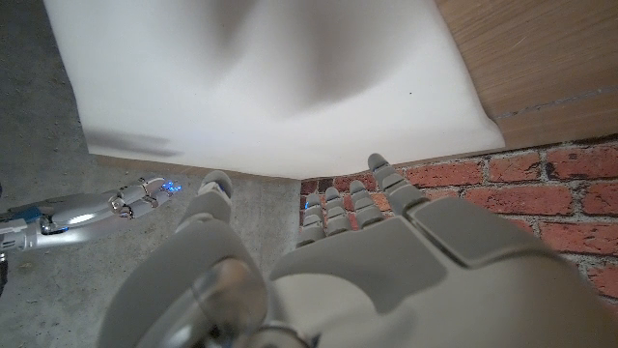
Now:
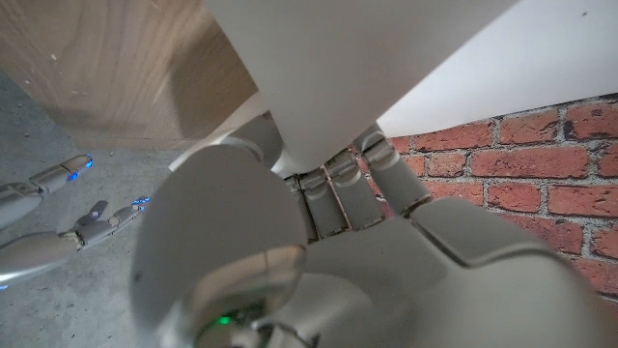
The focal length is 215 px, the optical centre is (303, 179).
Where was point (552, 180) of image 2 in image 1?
[542, 217]
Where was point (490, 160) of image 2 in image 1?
[482, 197]
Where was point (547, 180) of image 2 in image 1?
[537, 217]
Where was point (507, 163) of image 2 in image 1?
[498, 200]
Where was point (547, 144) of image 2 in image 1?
[533, 183]
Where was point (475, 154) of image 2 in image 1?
[467, 191]
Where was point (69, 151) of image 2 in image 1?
[89, 167]
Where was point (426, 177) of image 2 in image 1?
hidden
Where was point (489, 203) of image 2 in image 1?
hidden
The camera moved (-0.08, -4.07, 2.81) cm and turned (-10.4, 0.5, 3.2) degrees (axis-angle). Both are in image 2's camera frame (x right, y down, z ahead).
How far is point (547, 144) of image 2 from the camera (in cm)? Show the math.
Match in image 1: (533, 183)
Lens distortion: small
With the camera's turn undone = (533, 183) rotated by (10.4, -0.5, -3.2) degrees = (532, 131)
Parallax in x = 532 - 547 = -15 px
Pixels from centre = 532 - 303 = 229 px
Depth = (focal length × move right - pixels from centre × move ahead) / parallax = (215 × (-0.08) - 229 × 2.81) / (-15) = (-17.2 - 643.49) / (-15) = -660.69 / (-15) = 44.0 cm
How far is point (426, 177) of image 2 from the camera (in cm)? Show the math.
Match in image 1: hidden, so can't triangulate
Estimated depth ≈ 61.8 cm
